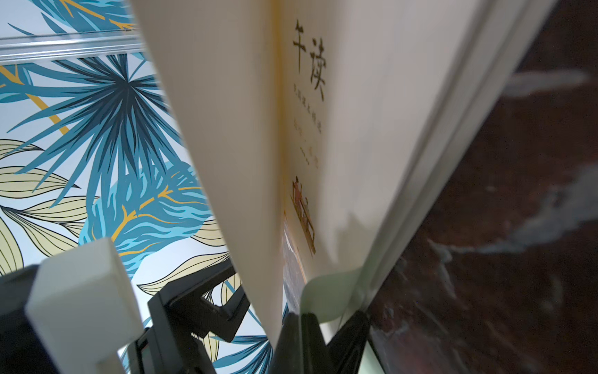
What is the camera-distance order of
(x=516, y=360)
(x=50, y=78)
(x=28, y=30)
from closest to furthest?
(x=516, y=360)
(x=28, y=30)
(x=50, y=78)

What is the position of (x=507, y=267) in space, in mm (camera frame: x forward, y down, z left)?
(51, 17, -46)

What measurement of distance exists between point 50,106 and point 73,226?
0.833 ft

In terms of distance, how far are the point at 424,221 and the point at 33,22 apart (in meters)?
0.760

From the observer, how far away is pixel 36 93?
519 mm

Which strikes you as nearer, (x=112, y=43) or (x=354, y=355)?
(x=354, y=355)

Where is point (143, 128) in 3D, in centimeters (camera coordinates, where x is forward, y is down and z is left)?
(56.9, -13.2, 37.7)

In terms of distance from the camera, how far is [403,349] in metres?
0.100

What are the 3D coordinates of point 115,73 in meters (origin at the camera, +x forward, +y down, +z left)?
(0.559, -0.250, 0.436)

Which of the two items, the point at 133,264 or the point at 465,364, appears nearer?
the point at 465,364

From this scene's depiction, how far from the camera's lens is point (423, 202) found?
0.070 metres

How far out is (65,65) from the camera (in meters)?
0.534

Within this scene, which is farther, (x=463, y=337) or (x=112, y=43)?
(x=112, y=43)

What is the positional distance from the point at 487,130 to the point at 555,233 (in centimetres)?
2.1

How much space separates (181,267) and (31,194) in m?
0.348

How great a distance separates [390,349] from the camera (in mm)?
111

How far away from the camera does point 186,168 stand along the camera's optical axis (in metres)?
0.591

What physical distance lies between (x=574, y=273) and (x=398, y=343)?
3.17 inches

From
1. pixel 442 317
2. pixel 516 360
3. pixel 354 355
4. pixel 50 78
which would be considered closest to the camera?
pixel 516 360

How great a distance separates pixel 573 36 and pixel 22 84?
0.825 m

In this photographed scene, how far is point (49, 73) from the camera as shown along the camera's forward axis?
52.6 centimetres

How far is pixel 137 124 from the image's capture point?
56.7cm

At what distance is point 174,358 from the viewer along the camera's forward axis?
12.3 cm
